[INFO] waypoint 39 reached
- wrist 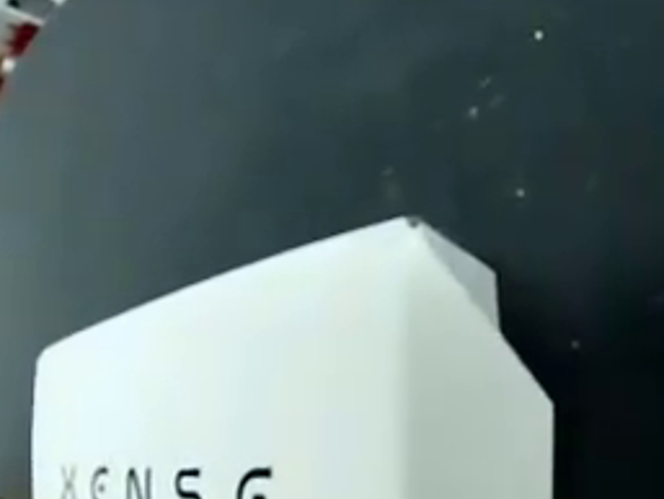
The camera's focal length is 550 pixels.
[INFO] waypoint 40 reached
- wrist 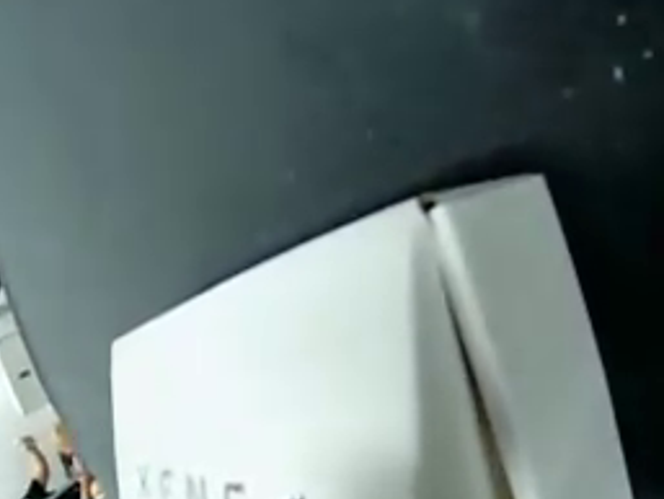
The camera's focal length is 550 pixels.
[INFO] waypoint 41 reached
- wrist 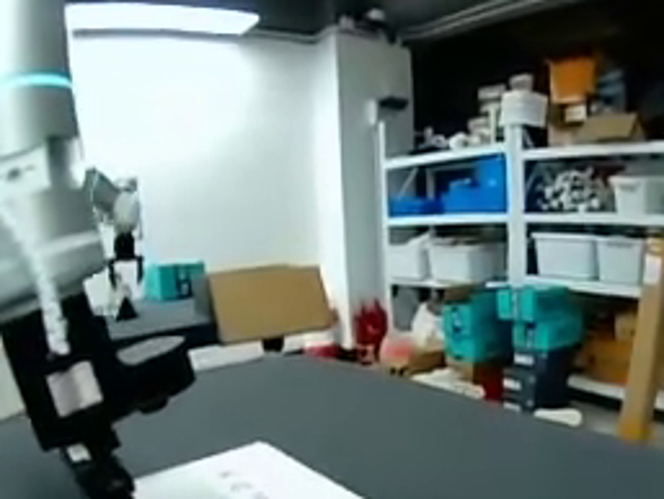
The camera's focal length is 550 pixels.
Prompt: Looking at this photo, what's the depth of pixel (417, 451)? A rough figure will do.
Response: 0.54 m

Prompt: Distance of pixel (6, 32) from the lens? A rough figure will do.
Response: 0.26 m

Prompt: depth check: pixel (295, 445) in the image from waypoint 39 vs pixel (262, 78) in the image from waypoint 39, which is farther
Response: pixel (262, 78) in the image from waypoint 39

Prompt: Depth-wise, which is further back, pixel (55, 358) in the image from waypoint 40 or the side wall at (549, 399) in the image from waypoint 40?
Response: pixel (55, 358) in the image from waypoint 40

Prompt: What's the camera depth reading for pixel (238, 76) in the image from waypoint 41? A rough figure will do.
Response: 3.73 m

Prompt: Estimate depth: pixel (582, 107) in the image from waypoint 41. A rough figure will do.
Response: 2.57 m

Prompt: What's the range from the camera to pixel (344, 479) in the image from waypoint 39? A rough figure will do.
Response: 0.11 m

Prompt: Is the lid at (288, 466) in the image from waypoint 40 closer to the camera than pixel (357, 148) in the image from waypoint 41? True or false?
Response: true

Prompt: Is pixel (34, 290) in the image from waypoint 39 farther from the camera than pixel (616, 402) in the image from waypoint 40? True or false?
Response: true

